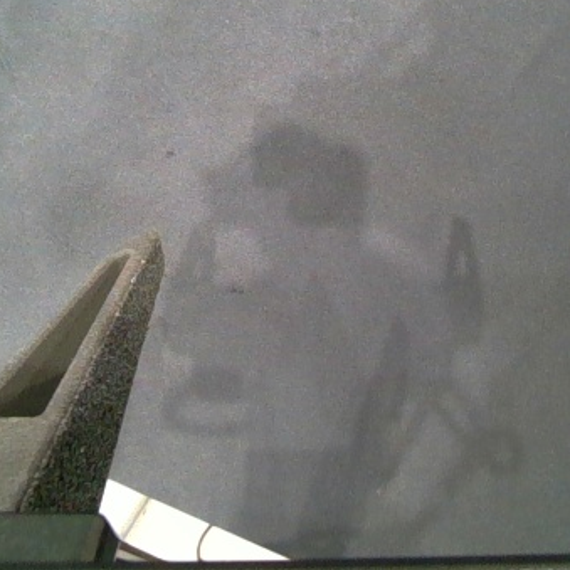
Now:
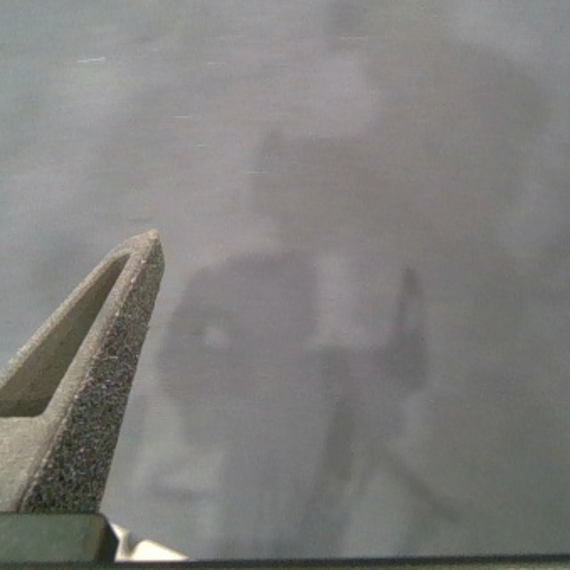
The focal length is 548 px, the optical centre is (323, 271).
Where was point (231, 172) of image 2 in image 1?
[266, 95]
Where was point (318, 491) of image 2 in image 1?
[359, 447]
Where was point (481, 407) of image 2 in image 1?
[538, 363]
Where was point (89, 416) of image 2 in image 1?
on the gripper
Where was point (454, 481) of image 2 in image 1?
[503, 438]
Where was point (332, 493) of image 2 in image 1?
[373, 448]
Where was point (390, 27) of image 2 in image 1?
out of view
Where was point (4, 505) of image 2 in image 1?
on the gripper
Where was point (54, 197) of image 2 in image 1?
[60, 125]
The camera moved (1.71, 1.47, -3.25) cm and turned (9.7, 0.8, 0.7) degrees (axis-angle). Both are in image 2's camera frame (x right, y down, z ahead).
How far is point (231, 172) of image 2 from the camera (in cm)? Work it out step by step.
In image 1: (266, 95)
Lens distortion: small
Without the rotation = (266, 95) rotated by (-9.7, -0.8, -0.7) degrees = (259, 193)
Shift in x = 259 − 231 = 28 px
Pixels from centre = 259 − 323 = -64 px
Depth = (focal length × move right − pixels from centre × move ahead) / shift = (548 × 1.71 − (-64) × (-3.25)) / 28 = (937.08 − 208) / 28 = 729.08 / 28 = 26.0 cm
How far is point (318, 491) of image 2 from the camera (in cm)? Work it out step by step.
In image 1: (359, 447)
Lens distortion: small
Without the rotation = (359, 447) rotated by (-9.7, -0.8, -0.7) degrees = (357, 556)
Shift in y = 556 − 491 = 65 px
Pixels from centre = 556 − 271 = 285 px
Depth = (focal length × move down − pixels from centre × move ahead) / shift = (548 × 1.47 − 285 × (-3.25)) / 65 = (805.56 − (-926.25)) / 65 = 1731.81 / 65 = 26.6 cm
